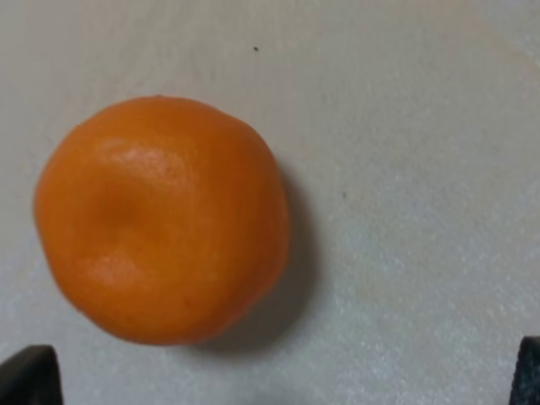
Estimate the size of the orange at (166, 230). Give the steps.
Actual span ≈ 7.1 cm
Endpoints: (130, 100), (197, 341)
Span in the image = √((197 - 130)² + (341 - 100)²) = 250 px
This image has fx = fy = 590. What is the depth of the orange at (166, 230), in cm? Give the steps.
Depth = focal length × actual span / span in the image = 590 × 7.1 / 250 = 16.8 cm
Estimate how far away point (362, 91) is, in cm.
20.2
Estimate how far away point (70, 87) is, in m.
0.216
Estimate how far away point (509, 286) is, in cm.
20.2
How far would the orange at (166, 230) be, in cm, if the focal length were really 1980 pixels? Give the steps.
Depth = focal length × actual span / span in the image = 1980 × 7.1 / 250 = 56.2 cm
